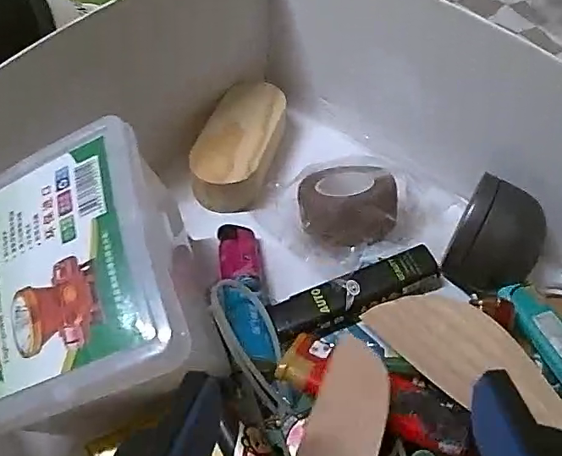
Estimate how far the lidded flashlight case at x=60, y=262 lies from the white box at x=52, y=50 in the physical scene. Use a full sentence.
The direct distance between the white box at x=52, y=50 and the lidded flashlight case at x=60, y=262 works out to 8.9 centimetres.
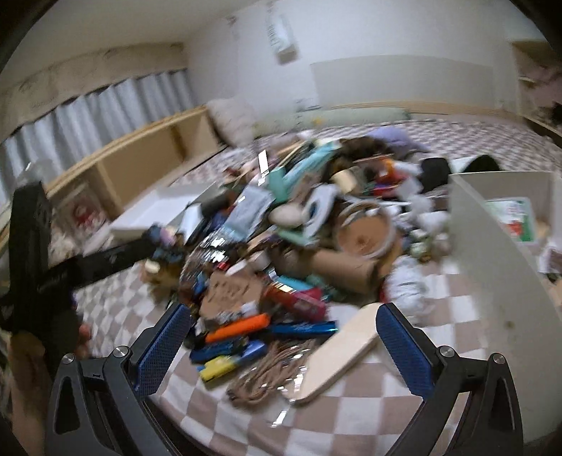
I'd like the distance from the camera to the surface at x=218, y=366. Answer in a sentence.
The distance between the camera and the surface at x=218, y=366 comes out to 19.4 centimetres.
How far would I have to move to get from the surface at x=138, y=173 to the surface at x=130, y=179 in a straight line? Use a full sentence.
The vector from the surface at x=138, y=173 to the surface at x=130, y=179 has a length of 5.8 centimetres.
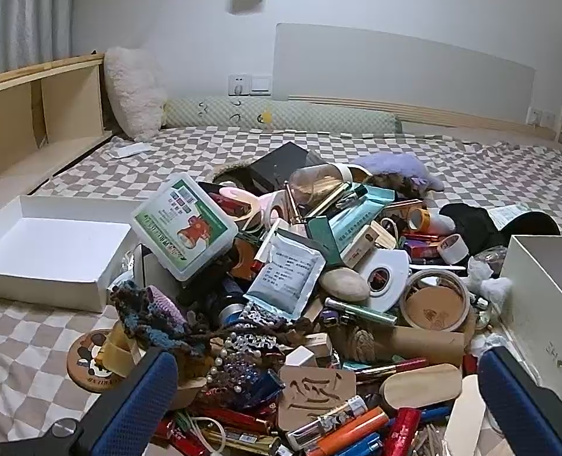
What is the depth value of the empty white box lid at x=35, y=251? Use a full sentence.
The distance between the camera and the empty white box lid at x=35, y=251 comes out to 54.2 centimetres.
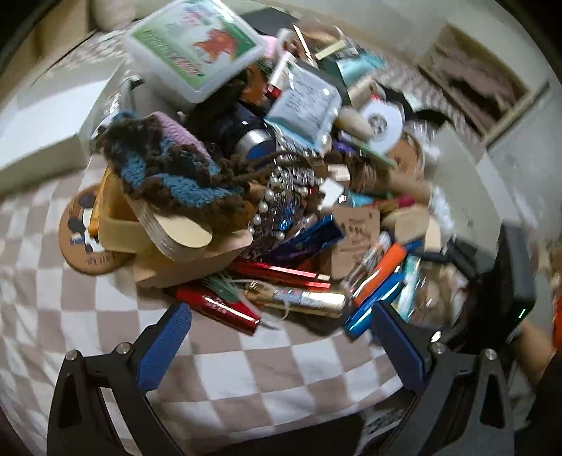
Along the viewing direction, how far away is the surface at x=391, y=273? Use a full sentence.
Looking through the camera, the surface at x=391, y=273 is about 20.2 centimetres away.
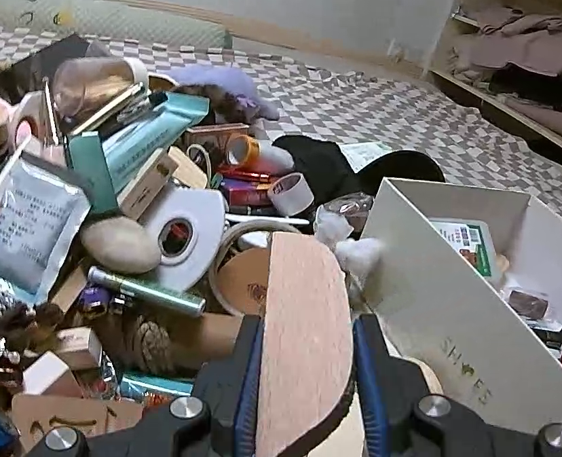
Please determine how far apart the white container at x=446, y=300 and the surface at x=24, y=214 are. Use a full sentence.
The actual distance between the white container at x=446, y=300 and the surface at x=24, y=214 is close to 31.6 centimetres.
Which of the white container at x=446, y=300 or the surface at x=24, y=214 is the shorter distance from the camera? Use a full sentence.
Of the white container at x=446, y=300 and the surface at x=24, y=214, the shallower in depth is the surface at x=24, y=214.
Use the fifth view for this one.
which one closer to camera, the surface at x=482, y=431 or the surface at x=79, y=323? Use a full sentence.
Comparing the surface at x=482, y=431 with the surface at x=79, y=323, the nearer to the camera is the surface at x=482, y=431.
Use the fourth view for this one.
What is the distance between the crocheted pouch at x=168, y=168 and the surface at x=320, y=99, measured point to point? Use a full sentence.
Between the crocheted pouch at x=168, y=168 and the surface at x=320, y=99, the distance is 17.7 centimetres.
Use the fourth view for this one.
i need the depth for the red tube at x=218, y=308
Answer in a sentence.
The distance between the camera and the red tube at x=218, y=308 comes out to 15.5 centimetres.
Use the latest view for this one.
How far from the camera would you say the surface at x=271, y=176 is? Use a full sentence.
Along the camera's viewing axis, the surface at x=271, y=176 is 50.9 centimetres out.
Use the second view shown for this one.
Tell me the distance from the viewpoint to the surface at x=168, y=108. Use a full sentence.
Measured from the camera, the surface at x=168, y=108 is 113.9 centimetres away.
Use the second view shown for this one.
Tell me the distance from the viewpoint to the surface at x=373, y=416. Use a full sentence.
The surface at x=373, y=416 appears at a camera distance of 12.7 centimetres.
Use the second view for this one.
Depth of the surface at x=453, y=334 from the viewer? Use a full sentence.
Along the camera's viewing axis, the surface at x=453, y=334 is 15.9 centimetres out.
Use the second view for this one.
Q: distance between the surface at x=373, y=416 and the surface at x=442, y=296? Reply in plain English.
Straight-line distance, the surface at x=373, y=416 to the surface at x=442, y=296: 15.9 centimetres.
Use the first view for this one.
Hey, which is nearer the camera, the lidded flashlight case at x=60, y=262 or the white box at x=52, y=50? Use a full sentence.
The lidded flashlight case at x=60, y=262 and the white box at x=52, y=50 differ in depth, and the closer of them is the lidded flashlight case.
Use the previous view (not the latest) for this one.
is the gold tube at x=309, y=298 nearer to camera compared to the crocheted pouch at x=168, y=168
no
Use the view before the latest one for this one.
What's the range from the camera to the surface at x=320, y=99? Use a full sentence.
The camera is separated from the surface at x=320, y=99 by 19.2 centimetres.
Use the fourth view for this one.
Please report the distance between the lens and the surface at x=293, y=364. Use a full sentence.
The distance between the lens and the surface at x=293, y=364 is 15.6 centimetres.
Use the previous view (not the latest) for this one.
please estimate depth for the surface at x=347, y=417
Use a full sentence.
The surface at x=347, y=417 has a depth from the camera of 15.1 centimetres.
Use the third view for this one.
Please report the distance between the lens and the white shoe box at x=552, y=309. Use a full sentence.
In camera coordinates, the white shoe box at x=552, y=309 has a depth of 31.4 centimetres.
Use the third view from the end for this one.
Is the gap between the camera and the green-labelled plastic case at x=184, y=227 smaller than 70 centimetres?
yes
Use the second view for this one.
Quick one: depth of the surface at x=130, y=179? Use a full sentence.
The picture puts the surface at x=130, y=179 at a depth of 90.2 centimetres.
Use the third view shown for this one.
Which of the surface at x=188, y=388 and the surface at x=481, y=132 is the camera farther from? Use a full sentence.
Comparing how far the surface at x=188, y=388 and the surface at x=481, y=132 are from the camera, the farther is the surface at x=481, y=132.
